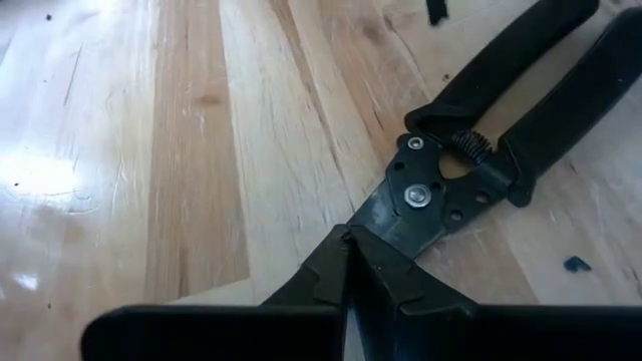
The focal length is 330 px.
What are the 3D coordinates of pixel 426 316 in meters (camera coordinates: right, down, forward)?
(0.016, 0.021, 0.050)

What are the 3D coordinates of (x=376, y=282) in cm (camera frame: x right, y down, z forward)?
(1.2, 2.2, 7.2)

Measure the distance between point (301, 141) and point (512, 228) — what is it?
0.11m

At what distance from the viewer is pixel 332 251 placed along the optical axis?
0.08 meters

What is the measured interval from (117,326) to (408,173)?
0.12 m

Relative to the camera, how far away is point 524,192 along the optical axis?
13.1 centimetres

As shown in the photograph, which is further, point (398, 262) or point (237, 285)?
point (237, 285)

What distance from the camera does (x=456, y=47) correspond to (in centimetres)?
19.4

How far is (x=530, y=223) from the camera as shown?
0.467 ft

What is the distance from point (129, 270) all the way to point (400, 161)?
0.14 m

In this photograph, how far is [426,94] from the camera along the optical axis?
0.595ft

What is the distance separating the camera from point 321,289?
0.206ft

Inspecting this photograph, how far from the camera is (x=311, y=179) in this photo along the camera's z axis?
6.59 inches

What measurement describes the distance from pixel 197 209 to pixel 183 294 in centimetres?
4.3

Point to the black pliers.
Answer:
[440, 171]

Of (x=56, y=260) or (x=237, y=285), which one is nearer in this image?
(x=237, y=285)

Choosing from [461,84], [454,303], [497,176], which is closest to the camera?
[454,303]

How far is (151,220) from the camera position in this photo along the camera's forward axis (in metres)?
0.17
